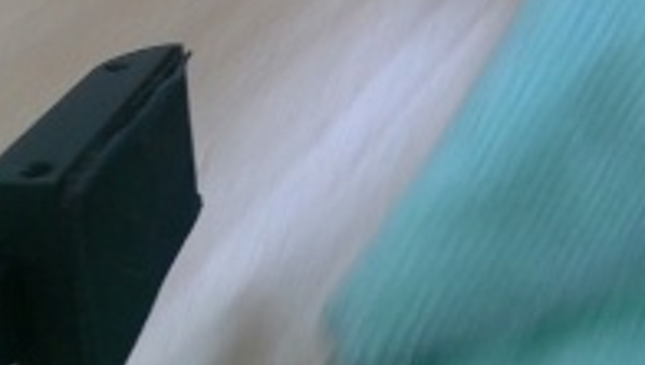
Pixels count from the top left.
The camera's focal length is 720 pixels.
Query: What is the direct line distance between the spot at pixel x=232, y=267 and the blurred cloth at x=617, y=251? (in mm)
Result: 82 millimeters
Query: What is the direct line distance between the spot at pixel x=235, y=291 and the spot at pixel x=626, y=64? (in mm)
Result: 105 millimeters
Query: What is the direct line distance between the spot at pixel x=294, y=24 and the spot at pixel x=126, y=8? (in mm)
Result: 41 millimeters
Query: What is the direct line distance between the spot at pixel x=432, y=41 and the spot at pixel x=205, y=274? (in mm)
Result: 77 millimeters
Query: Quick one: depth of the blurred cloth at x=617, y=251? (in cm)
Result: 15.0 centimeters
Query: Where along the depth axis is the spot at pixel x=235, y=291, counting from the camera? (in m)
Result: 0.152 meters
